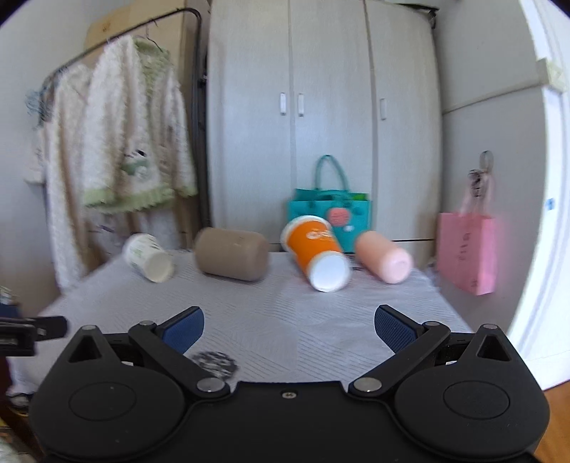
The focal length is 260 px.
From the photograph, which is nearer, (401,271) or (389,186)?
(401,271)

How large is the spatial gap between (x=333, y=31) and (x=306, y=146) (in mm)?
566

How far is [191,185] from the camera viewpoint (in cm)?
99.8

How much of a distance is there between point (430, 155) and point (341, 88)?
505mm

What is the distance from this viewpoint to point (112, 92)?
0.554 metres

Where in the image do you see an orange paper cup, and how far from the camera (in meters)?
(316, 251), 0.369 meters

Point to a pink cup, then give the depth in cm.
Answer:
(383, 256), 37.5 cm

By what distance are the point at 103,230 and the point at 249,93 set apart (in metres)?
1.012

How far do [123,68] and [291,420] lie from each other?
3.093 feet

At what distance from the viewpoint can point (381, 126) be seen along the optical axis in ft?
3.259

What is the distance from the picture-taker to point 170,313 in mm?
309

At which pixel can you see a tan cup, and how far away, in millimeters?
(232, 258), 373 millimeters

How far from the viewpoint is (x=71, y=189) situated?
2.368 ft

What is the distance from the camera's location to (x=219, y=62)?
87.6cm

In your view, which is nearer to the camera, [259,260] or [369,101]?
[259,260]

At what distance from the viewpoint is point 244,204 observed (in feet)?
3.554

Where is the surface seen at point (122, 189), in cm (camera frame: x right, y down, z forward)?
(-52.2, -18.6, 70.4)

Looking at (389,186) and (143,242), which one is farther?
(389,186)

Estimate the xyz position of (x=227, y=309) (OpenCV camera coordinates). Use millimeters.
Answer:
(-76, 77, 325)

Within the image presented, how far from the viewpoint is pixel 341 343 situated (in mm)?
261
